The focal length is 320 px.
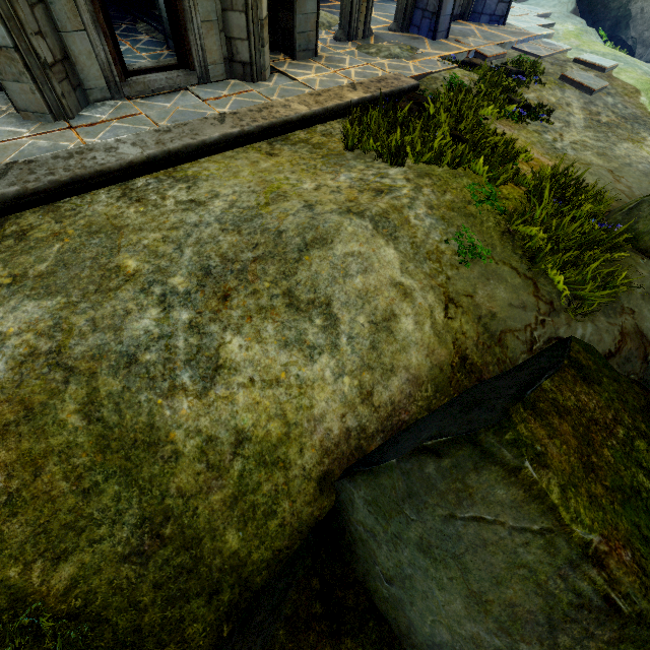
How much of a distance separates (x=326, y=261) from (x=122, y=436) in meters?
2.55

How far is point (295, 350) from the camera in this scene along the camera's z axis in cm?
325

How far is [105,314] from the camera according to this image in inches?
127

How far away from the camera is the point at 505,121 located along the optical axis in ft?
23.8

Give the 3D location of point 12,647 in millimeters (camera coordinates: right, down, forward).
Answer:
(-2200, 2271, 2289)

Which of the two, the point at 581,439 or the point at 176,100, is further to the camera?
the point at 176,100

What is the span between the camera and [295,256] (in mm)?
3553

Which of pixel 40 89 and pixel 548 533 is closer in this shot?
pixel 548 533

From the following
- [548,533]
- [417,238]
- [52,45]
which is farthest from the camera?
[52,45]

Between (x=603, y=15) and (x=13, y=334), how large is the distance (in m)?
23.6

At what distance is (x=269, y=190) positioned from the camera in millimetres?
4289

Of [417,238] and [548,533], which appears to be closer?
[548,533]

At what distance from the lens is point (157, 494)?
2.93m

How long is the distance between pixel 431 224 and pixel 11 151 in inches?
227

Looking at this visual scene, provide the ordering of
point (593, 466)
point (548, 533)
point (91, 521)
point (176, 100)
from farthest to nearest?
point (176, 100) > point (91, 521) > point (593, 466) > point (548, 533)

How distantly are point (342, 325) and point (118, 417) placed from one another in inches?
87.8

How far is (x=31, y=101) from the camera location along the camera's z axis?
15.7ft

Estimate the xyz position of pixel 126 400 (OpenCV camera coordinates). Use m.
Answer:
(-1.79, 0.68, 2.92)

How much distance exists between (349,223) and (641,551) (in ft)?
11.2

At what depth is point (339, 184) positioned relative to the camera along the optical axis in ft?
14.1

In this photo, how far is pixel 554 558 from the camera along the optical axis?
79.3 inches

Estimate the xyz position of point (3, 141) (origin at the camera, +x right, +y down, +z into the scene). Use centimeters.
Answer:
(-456, -260, 461)

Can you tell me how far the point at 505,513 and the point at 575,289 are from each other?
3.00 metres
